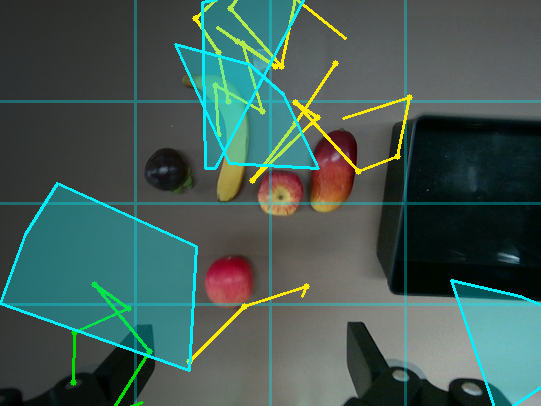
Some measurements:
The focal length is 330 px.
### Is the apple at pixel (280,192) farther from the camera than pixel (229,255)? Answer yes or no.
no

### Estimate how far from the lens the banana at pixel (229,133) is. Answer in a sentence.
The banana at pixel (229,133) is at a depth of 45.8 cm.

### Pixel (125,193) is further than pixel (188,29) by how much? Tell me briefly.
The extra depth of pixel (125,193) over pixel (188,29) is 6.9 cm.

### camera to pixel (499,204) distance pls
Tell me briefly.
In camera coordinates, pixel (499,204) has a depth of 51.7 cm.

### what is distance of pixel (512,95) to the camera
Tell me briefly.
The distance between the lens and pixel (512,95) is 47.1 cm.

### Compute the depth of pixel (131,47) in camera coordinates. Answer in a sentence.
As far as I can tell, pixel (131,47) is 46.1 cm from the camera.

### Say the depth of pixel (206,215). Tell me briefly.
Looking through the camera, pixel (206,215) is about 53.1 cm away.

